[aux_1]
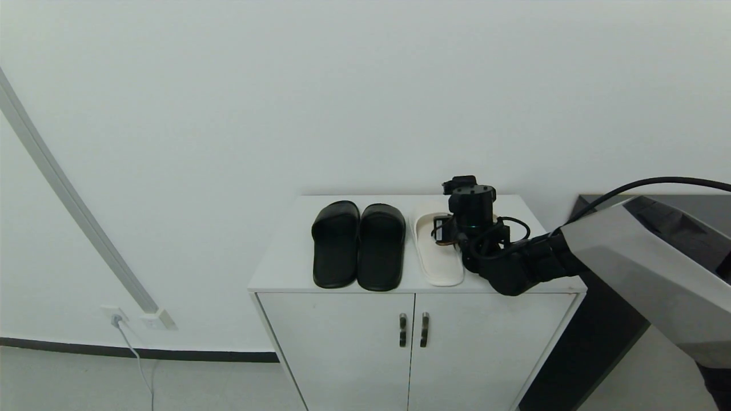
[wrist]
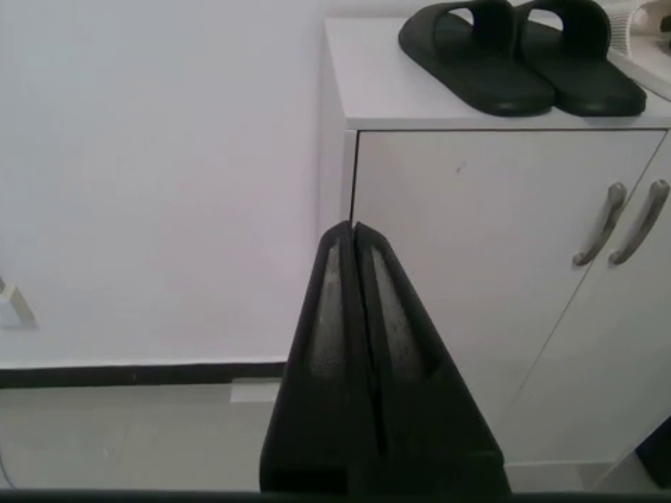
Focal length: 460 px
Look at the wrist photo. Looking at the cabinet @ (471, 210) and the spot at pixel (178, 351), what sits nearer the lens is the cabinet @ (471, 210).
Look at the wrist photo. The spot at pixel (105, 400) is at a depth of 89.7 cm.
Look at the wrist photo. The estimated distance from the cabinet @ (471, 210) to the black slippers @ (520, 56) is 13.7 cm.
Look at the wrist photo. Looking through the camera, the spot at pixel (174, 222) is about 67.7 cm away.
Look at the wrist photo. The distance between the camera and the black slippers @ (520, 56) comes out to 38.7 cm.
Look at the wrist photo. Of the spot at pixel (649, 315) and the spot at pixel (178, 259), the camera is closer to the spot at pixel (649, 315).
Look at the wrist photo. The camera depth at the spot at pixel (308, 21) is 52.4 cm.
